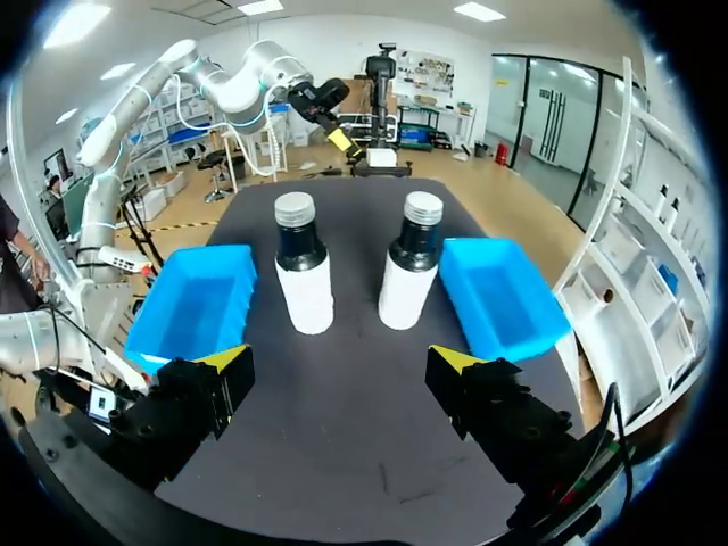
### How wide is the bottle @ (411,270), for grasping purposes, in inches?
2.4 inches

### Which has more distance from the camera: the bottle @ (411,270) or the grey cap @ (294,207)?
the bottle

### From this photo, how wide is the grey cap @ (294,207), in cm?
3.9 centimetres

